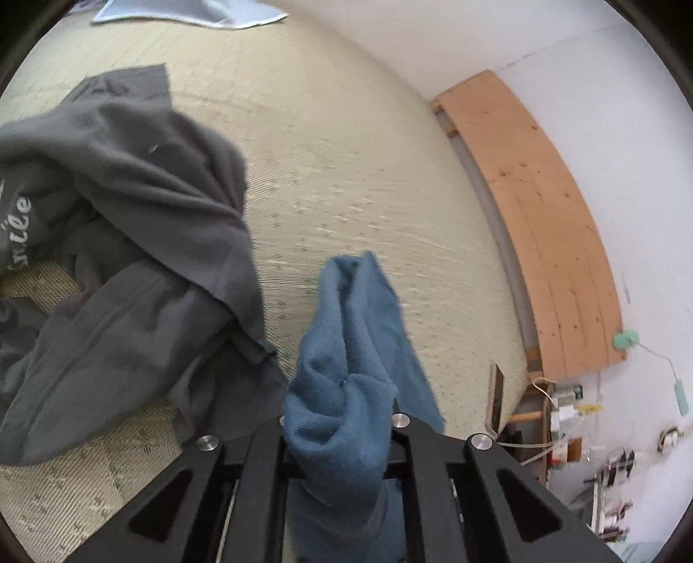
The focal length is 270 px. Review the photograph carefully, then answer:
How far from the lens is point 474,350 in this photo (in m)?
0.512

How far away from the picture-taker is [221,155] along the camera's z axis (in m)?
0.136

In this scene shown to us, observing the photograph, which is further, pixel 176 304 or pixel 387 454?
pixel 176 304

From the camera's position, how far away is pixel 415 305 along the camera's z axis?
0.397m

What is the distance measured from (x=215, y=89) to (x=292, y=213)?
22.5 centimetres

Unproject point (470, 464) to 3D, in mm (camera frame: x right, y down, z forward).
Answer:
(37, 48, 60)

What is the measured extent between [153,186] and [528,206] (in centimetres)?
120.1

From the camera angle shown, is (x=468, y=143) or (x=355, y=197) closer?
(x=355, y=197)

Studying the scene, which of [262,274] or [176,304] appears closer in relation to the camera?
[176,304]

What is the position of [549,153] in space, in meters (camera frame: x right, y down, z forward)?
(0.902, -0.630, 0.769)

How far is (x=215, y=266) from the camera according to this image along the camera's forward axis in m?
0.145

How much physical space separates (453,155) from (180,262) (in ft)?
3.643

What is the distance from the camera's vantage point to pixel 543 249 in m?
0.829

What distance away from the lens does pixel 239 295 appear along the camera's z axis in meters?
0.153

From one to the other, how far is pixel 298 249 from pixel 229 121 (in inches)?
7.52

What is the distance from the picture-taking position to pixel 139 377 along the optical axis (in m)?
0.117

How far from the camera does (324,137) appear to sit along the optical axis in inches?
14.45
